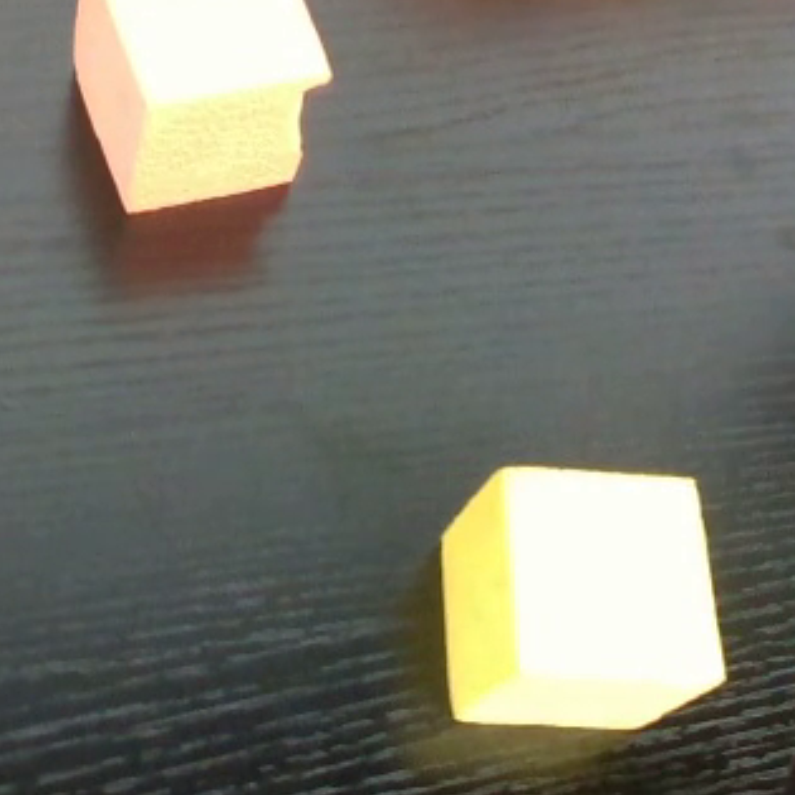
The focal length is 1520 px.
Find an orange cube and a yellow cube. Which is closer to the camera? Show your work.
Orange cube: pixel (198, 54), depth ≈ 28.6 cm
Yellow cube: pixel (574, 566), depth ≈ 25.8 cm
Compare the depths: 25.8 < 28.6
Answer: yellow cube
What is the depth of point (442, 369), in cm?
31.3
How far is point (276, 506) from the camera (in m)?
0.292
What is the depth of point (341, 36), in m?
0.345
